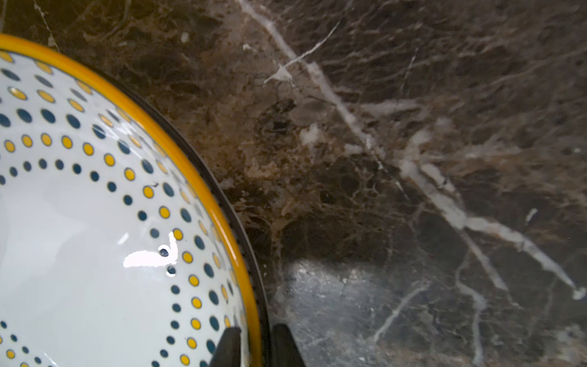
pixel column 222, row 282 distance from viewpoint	0.117 metres
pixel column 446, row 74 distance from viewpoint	0.110 metres
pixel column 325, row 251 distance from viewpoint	0.129 metres
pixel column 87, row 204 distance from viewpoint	0.116 metres
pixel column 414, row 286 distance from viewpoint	0.128 metres
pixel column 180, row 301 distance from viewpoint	0.125 metres
